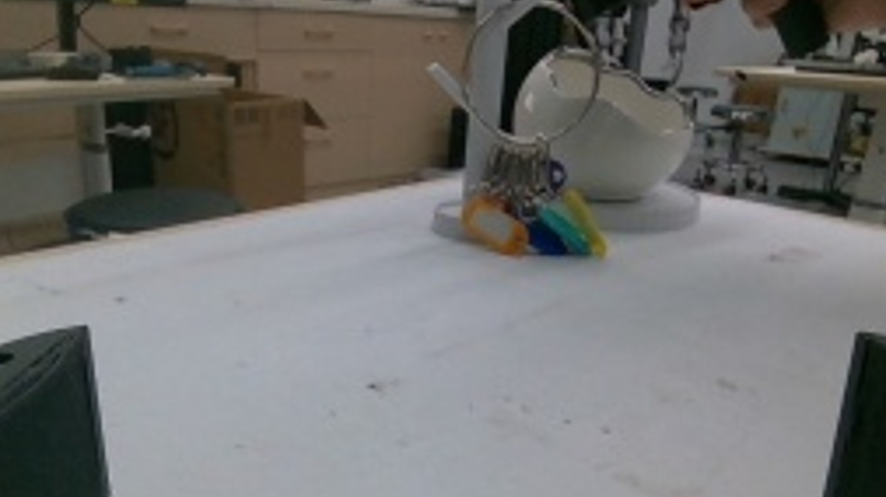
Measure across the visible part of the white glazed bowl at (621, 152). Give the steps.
Actual size ≈ 12.8 cm
Edge pixels: (520, 91), (674, 168)
Size in pixels = √((674 - 520)² + (168 - 91)²) = 172 px
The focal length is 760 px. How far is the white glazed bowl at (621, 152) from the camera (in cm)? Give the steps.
Depth = focal length · actual size / size in pixels = 760 · 12.8 / 172 = 56.6 cm
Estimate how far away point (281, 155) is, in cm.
240.0
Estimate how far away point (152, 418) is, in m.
0.271
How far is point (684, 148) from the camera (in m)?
0.560
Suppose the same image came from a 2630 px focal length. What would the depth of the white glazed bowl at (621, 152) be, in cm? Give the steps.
Depth = focal length · actual size / size in pixels = 2630 · 12.8 / 172 = 195.7 cm
